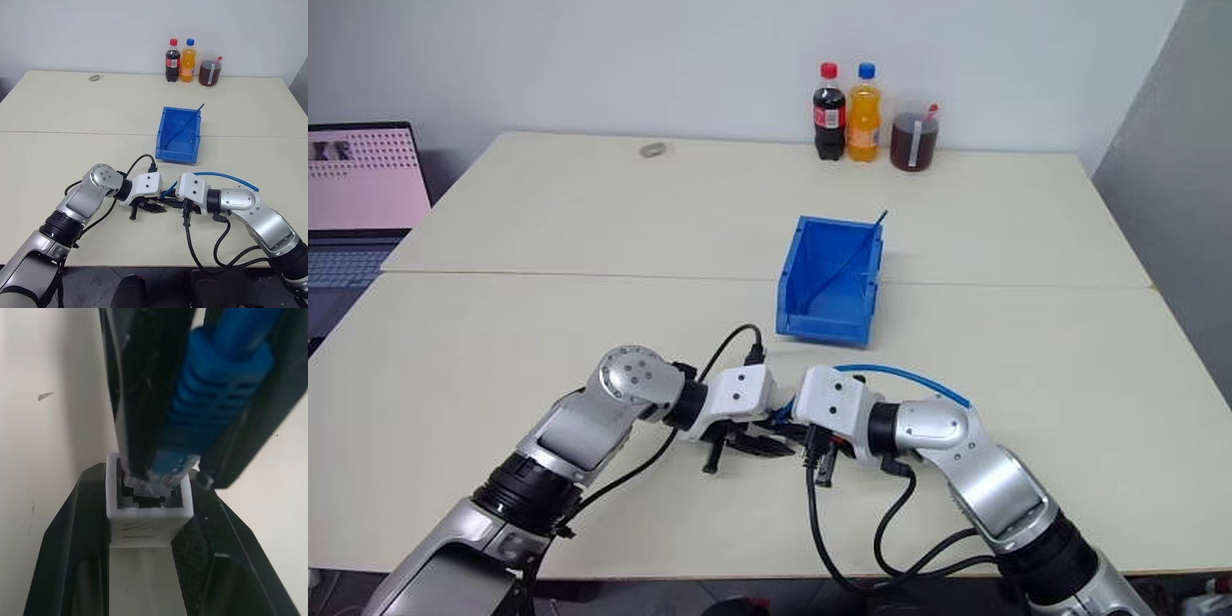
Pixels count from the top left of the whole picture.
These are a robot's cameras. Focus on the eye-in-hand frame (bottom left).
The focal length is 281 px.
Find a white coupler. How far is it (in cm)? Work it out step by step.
Position in the image: (148, 514)
Opposite edges: (105, 500), (192, 500)
Size in the image = 192 − 105 = 87 px
True size ≈ 2.1 cm
Depth = focal length × true size ÷ size in the image = 281 × 2.1 ÷ 87 = 6.8 cm
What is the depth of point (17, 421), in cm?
12.1
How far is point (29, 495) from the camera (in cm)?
10.8
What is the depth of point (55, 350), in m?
0.136
